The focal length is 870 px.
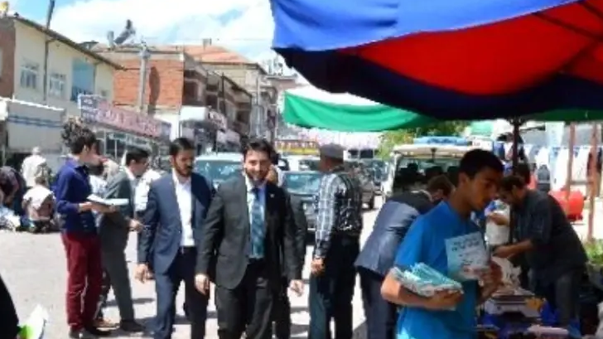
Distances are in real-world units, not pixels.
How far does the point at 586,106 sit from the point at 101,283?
5.19 metres

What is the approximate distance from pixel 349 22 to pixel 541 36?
2719mm

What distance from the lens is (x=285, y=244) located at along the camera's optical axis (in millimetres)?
7374

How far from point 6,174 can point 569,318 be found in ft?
55.2

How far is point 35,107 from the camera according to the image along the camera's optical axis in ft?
82.4

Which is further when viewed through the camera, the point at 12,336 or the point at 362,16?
the point at 362,16

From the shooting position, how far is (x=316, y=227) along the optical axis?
27.0 feet

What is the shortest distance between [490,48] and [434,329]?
2.10m

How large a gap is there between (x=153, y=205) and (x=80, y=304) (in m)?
1.96

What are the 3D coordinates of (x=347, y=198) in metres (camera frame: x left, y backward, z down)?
(-0.44, -8.30, 0.28)

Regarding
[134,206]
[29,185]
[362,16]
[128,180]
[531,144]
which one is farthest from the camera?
[531,144]

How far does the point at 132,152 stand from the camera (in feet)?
33.4

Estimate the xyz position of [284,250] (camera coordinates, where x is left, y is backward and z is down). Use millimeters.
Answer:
(145, -7418, 693)

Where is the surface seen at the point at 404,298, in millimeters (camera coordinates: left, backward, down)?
(-503, -4253, 631)

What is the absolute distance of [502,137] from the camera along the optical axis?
19261mm

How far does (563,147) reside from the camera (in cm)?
2820

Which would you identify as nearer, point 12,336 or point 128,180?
point 12,336

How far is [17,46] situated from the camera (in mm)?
35321

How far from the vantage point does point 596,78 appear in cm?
682

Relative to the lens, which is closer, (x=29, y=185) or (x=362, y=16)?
(x=362, y=16)

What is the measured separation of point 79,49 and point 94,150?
1317 inches

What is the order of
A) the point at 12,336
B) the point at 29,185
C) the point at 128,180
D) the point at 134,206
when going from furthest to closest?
the point at 29,185 > the point at 134,206 > the point at 128,180 > the point at 12,336

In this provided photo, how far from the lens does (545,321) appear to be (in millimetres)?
6872
